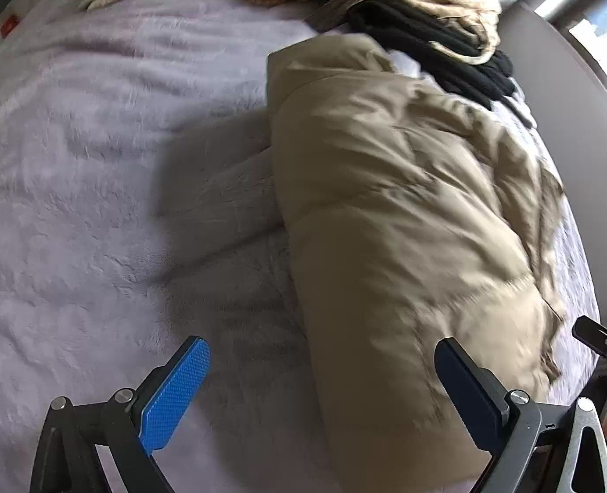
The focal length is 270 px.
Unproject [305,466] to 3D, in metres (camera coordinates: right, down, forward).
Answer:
(-0.003, 0.217, 0.203)

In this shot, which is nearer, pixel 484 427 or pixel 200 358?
pixel 484 427

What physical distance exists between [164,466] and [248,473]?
8.2 centimetres

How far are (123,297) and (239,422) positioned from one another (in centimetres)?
14.7

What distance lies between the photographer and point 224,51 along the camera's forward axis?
30.9 centimetres

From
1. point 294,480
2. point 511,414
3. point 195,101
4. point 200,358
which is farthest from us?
point 195,101

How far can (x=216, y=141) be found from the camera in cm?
24.3

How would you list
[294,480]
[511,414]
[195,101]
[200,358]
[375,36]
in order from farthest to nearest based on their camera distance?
[375,36]
[195,101]
[294,480]
[200,358]
[511,414]

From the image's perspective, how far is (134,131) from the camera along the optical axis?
219 millimetres

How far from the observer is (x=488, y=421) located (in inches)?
2.35

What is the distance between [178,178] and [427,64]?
48.8 centimetres

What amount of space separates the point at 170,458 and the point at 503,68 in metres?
0.946

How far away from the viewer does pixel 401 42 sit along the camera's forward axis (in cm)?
37.1

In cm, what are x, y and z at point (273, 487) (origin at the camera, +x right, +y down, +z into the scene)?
(-3.5, 23.5, 18.6)

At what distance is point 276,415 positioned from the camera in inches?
8.41

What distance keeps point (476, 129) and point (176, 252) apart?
0.279 meters

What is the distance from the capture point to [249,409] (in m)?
0.208

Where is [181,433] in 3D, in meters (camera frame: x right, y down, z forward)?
(-0.112, 0.162, 0.179)

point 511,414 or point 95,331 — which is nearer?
point 511,414

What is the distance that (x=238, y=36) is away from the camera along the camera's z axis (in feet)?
1.078

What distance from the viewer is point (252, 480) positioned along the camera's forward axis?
0.606ft

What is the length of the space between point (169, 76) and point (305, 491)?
19.89 inches

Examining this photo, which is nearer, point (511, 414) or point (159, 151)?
point (511, 414)
